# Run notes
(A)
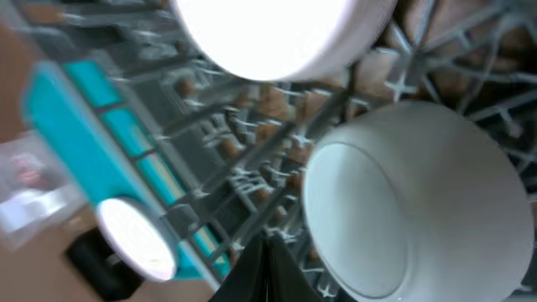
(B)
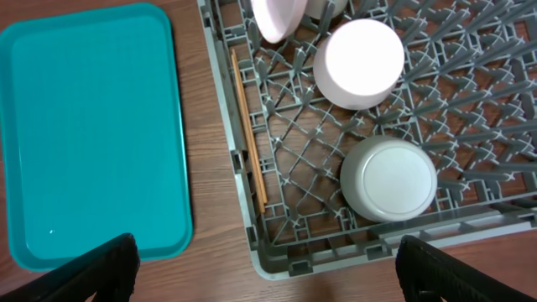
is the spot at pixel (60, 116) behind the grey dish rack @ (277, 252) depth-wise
yes
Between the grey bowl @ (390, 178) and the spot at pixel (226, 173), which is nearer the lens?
The closer one is the grey bowl @ (390, 178).
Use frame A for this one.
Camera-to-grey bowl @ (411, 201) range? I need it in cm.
The depth is 12 centimetres.
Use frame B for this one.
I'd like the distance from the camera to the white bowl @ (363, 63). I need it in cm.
It's roughly 34 centimetres from the lens.
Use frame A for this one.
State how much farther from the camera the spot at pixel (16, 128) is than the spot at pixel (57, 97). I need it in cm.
Estimated 17 centimetres.
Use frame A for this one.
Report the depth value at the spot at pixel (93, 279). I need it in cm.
Roughly 69 centimetres from the viewpoint.
